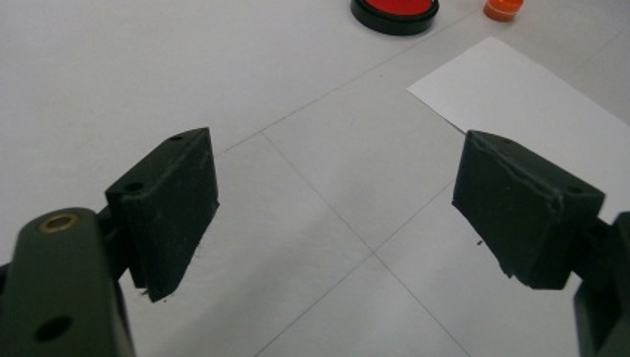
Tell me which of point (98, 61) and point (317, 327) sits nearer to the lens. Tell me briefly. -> Point (317, 327), I think.
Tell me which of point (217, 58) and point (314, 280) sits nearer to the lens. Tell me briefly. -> Point (314, 280), I think.
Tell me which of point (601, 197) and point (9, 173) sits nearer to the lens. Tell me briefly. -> Point (601, 197), I think.
